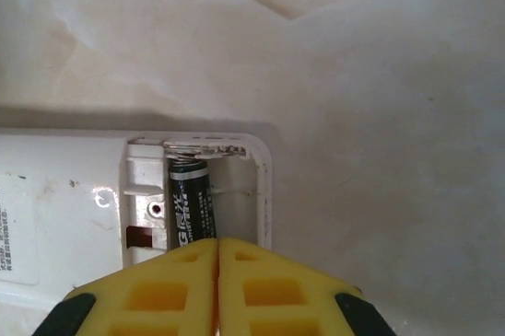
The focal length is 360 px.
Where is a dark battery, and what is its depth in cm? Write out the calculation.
Location: (189, 177)
Edges: (173, 203), (211, 198)
Size in pixels = √((211 − 173)² + (203 − 198)²) = 38 px
True size ≈ 1.0 cm
Distance from the camera = focal length × true size / size in pixels = 360 × 1.0 / 38 = 9.5 cm
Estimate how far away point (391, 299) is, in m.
0.094
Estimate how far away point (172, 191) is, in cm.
9.5
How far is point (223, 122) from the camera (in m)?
0.101
